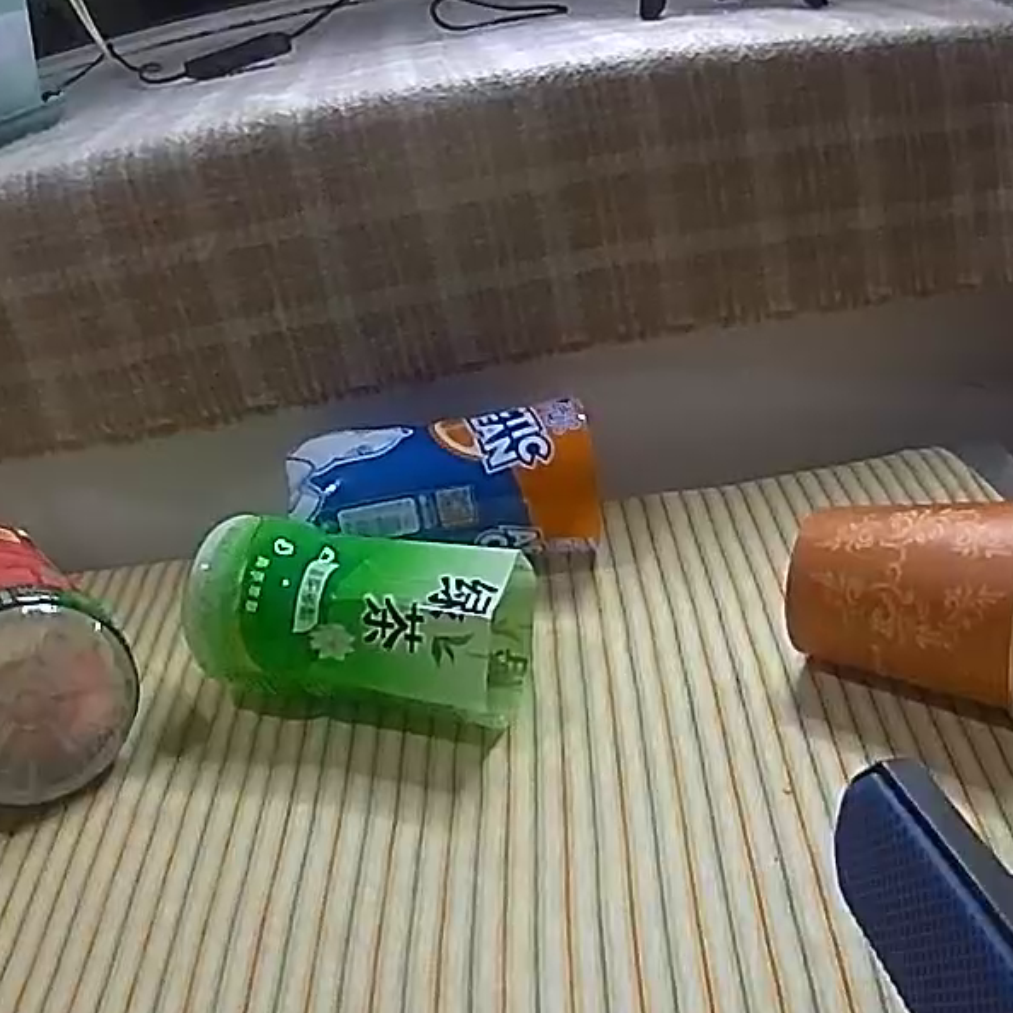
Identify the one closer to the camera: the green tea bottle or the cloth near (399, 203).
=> The green tea bottle.
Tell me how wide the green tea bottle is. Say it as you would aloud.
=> Two inches.
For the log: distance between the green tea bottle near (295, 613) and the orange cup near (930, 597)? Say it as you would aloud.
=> Eight inches.
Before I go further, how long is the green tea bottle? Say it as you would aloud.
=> Five inches.
